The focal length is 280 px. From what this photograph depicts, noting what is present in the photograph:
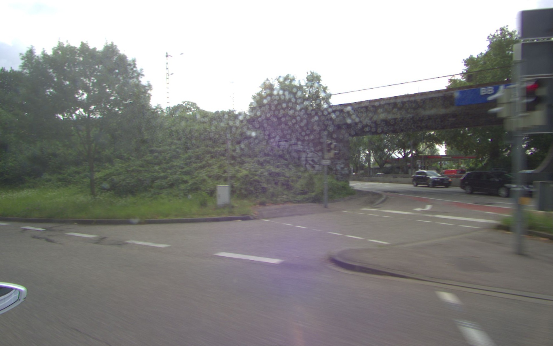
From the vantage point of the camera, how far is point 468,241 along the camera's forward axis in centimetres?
662

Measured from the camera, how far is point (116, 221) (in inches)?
433

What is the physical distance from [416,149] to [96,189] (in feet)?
231

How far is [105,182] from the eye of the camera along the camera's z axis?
1849 centimetres

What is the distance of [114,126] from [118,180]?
4160mm

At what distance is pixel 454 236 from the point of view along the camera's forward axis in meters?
7.17

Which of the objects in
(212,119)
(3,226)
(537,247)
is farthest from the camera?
(212,119)

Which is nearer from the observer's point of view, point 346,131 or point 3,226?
point 3,226

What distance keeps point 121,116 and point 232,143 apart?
871cm

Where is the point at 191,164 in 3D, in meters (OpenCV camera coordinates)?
(-6.01, -0.95, 19.94)

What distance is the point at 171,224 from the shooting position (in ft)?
33.4

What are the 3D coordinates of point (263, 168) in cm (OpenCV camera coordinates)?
(-87, -58, 1796)

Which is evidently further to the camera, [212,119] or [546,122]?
[212,119]

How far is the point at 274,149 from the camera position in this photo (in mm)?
24767

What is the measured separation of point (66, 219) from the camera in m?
11.4

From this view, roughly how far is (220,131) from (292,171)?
715 centimetres

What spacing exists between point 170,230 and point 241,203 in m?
5.88

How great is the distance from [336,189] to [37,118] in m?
17.4

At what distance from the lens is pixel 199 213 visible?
38.2ft

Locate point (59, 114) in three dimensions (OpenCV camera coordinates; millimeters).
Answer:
(-10779, -3056, 13994)

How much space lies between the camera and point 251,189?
1672cm

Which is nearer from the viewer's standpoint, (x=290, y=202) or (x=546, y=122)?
(x=546, y=122)

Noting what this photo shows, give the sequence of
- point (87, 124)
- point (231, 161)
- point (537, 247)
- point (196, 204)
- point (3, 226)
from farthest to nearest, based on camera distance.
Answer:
point (231, 161) > point (87, 124) > point (196, 204) > point (3, 226) > point (537, 247)
